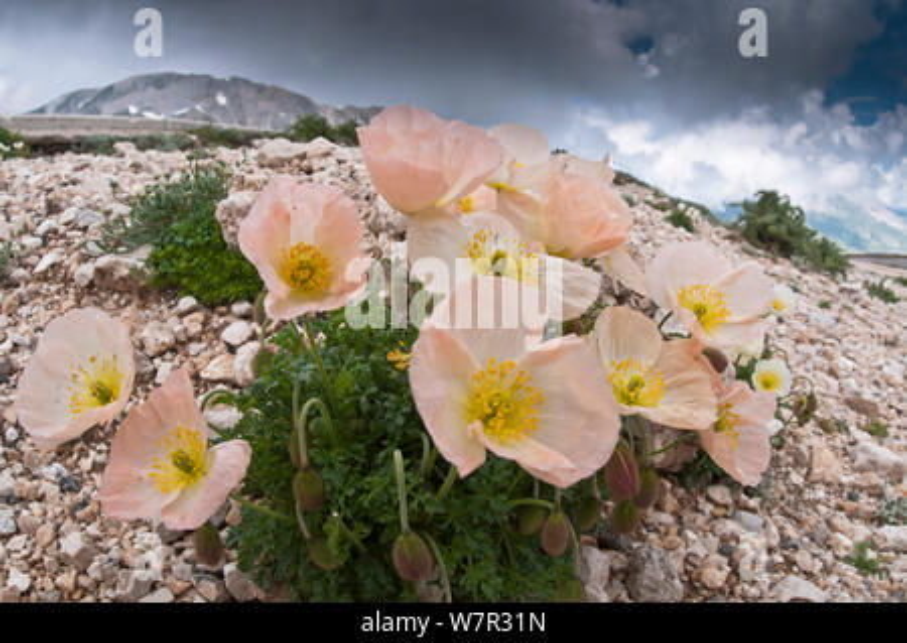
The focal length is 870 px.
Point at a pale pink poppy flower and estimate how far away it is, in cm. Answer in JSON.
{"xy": [510, 388], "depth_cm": 19.6}
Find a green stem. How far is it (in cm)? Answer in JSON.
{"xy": [402, 490], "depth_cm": 19.3}
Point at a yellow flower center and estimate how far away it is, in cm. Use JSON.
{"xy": [504, 402], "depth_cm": 19.6}
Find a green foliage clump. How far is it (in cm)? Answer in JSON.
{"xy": [371, 484], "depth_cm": 23.1}
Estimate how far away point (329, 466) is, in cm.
23.9
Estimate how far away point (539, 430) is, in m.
0.195
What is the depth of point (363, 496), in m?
0.231
